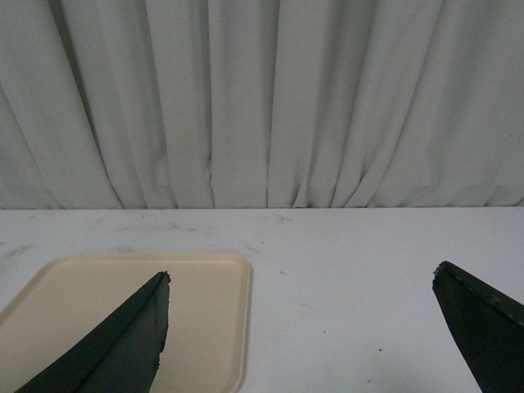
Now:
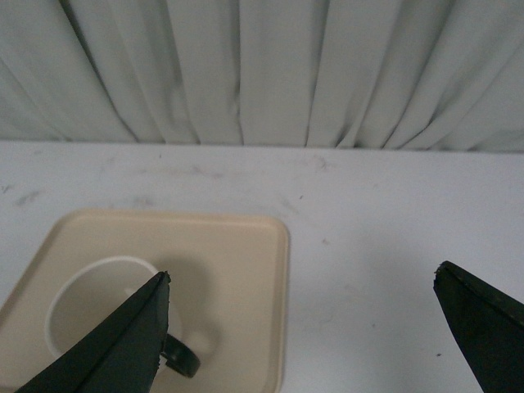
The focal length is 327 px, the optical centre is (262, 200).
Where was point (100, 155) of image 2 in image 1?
[88, 218]
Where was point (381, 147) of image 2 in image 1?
[328, 207]
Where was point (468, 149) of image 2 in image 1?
[396, 206]
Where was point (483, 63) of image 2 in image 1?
[385, 134]
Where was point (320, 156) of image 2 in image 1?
[278, 214]
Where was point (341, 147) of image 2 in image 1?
[296, 207]
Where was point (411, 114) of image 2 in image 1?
[344, 174]
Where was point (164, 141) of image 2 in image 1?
[146, 206]
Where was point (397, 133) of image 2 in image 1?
[338, 192]
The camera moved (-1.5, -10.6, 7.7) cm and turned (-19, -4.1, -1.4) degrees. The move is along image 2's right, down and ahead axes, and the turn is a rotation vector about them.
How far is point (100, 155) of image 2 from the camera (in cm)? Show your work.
Same point in image 1: (88, 218)
Lens distortion: small
Corrected for the turn = (88, 218) rotated by (19, 4.1, 1.4) degrees = (112, 104)
Parallax in y = 104 − 155 = -51 px
Pixels from centre = 104 − 200 = -96 px
Depth = (focal length × move down − pixels from centre × move ahead) ÷ parallax = (327 × (-10.6) − (-96) × 7.7) ÷ (-51) = (-3466.2 − (-739.2)) ÷ (-51) = -2727 ÷ (-51) = 53.5 cm
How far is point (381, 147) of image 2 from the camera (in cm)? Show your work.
Same point in image 1: (328, 207)
Lens distortion: small
Corrected for the turn = (328, 207) rotated by (19, 4.1, 1.4) degrees = (358, 96)
Parallax in y = 96 − 147 = -51 px
Pixels from centre = 96 − 200 = -104 px
Depth = (focal length × move down − pixels from centre × move ahead) ÷ parallax = (327 × (-10.6) − (-104) × 7.7) ÷ (-51) = (-3466.2 − (-800.8)) ÷ (-51) = -2665.4 ÷ (-51) = 52.3 cm
